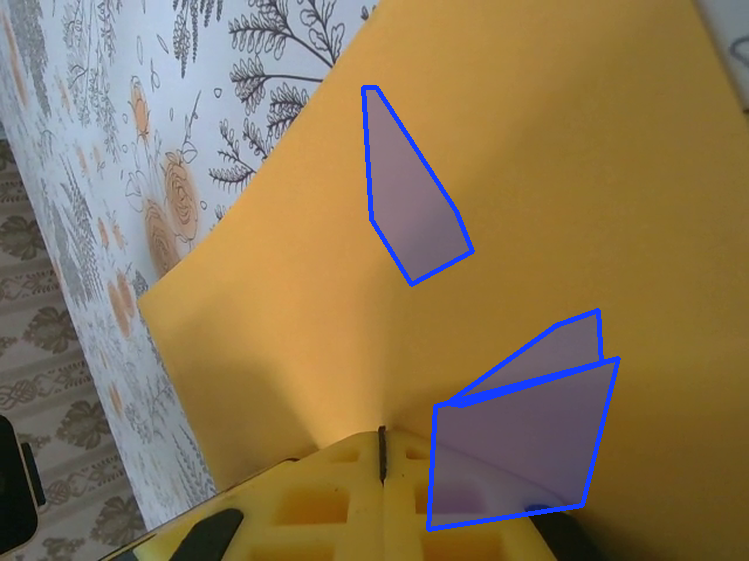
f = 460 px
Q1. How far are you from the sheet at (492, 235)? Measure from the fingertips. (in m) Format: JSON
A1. {"answer_m": 0.054}

